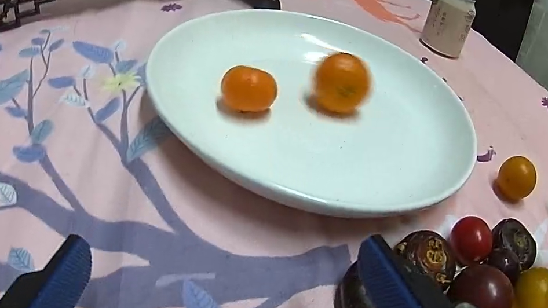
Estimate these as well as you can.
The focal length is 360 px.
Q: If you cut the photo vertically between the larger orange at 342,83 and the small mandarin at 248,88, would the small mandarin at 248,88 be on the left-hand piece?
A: yes
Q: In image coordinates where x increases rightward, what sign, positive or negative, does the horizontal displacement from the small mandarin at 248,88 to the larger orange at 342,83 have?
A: positive
